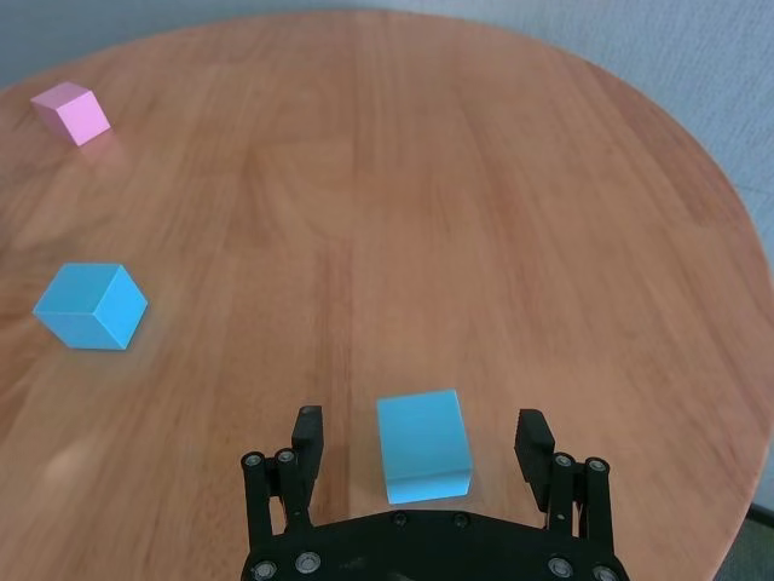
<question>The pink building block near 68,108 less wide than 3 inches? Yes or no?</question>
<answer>Yes</answer>
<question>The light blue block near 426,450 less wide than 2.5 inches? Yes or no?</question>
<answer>Yes</answer>
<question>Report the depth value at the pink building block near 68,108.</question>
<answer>~13.2 inches</answer>
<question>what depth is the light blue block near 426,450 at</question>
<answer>~6.4 inches</answer>
